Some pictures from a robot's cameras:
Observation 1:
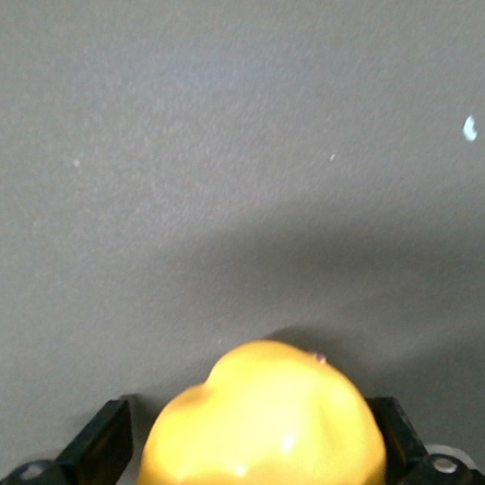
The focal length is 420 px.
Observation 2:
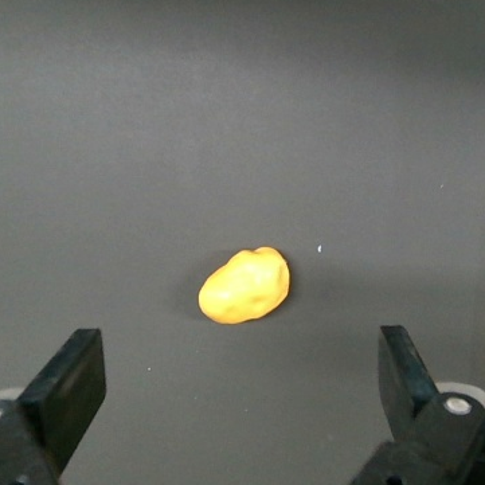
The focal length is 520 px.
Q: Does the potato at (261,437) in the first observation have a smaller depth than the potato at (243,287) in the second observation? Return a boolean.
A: true
